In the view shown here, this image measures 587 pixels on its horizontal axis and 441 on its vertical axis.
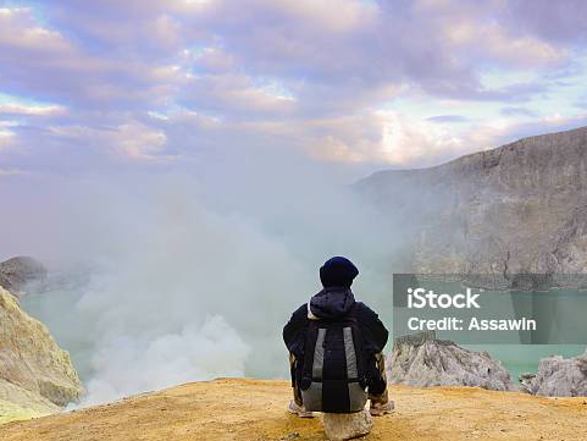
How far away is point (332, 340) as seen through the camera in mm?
6194

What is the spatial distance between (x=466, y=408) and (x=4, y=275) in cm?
8574

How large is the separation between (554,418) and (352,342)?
11.1 feet

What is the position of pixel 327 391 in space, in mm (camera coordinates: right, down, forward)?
(371, 1842, 6140)

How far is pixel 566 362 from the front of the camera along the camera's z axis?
2841 cm

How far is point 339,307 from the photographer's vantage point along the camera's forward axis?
6.25 meters

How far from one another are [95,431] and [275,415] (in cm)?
238

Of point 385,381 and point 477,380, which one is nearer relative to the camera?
point 385,381

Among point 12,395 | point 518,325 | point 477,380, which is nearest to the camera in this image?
point 12,395

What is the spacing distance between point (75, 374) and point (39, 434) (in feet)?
37.5

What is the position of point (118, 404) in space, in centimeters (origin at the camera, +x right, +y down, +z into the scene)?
(-280, 298, 939)

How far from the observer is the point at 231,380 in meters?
11.9

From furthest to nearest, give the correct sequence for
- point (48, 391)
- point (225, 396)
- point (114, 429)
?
point (48, 391)
point (225, 396)
point (114, 429)

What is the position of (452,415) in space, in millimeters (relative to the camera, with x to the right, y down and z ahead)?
(2130, 2624, 7557)

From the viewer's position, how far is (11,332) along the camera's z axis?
15773 millimetres

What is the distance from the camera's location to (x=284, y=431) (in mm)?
7024

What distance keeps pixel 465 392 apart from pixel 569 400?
1.67m

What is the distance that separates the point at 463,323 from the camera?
58352 millimetres

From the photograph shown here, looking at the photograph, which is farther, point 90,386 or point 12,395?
point 90,386

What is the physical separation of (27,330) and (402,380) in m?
17.6

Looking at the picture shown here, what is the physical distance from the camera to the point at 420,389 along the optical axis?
10.7 meters

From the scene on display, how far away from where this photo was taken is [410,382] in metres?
27.4
